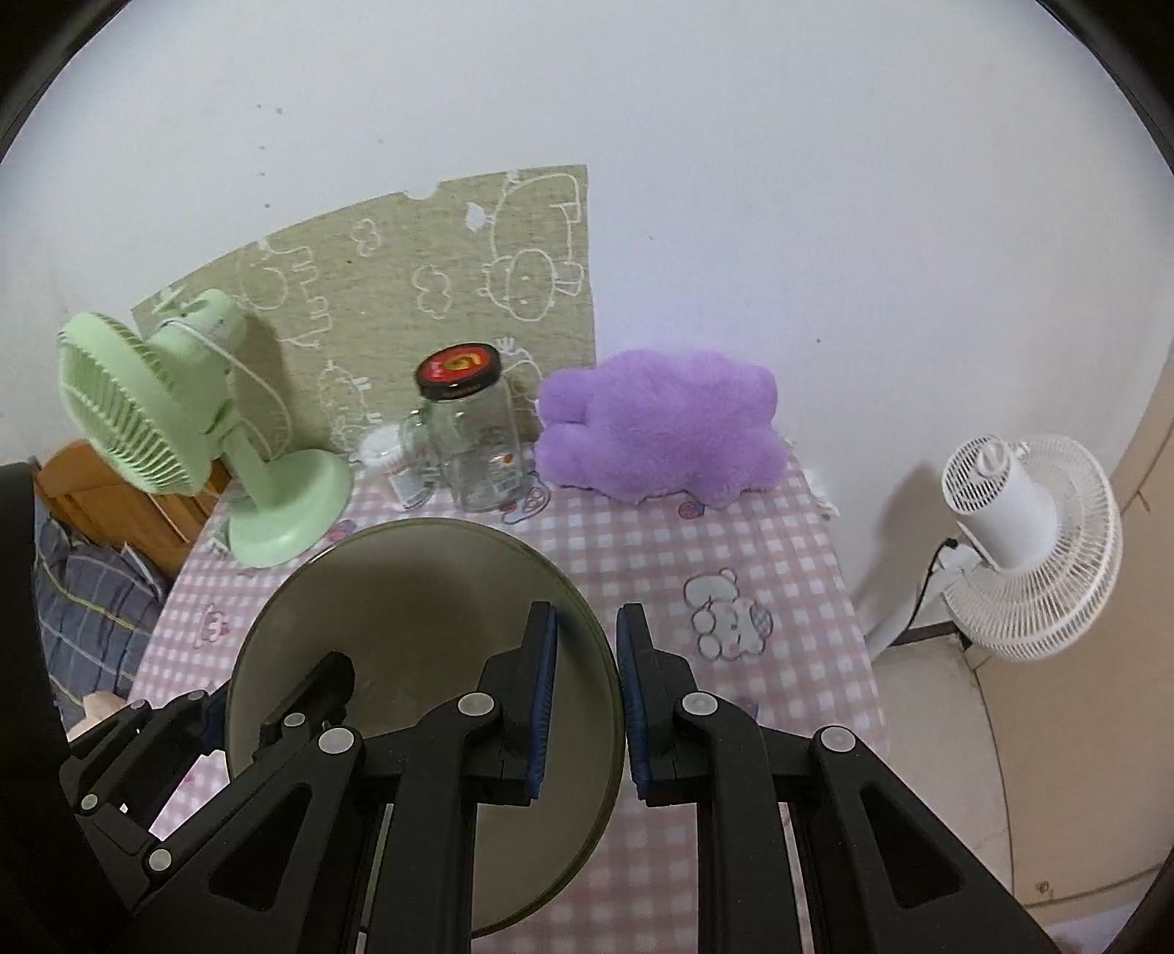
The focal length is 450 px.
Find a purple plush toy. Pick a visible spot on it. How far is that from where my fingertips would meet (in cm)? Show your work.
Where the fingertips would meet: at (587, 627), depth ≈ 12.9 cm
Purple plush toy: at (642, 425), depth ≈ 37.0 cm
Ahead = object depth - fingertip depth = 37.0 - 12.9 = 24.1 cm
Right of the fingertips ≈ 4.8 cm
Down from the fingertips ≈ -10.1 cm
Straight-line distance = sqrt(ahead^2 + right^2 + down^2) = sqrt(24.1^2 + 4.8^2 + (-10.1)^2) = 26.6 cm
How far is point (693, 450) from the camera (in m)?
0.368
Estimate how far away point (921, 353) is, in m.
0.386
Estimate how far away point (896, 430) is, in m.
0.465
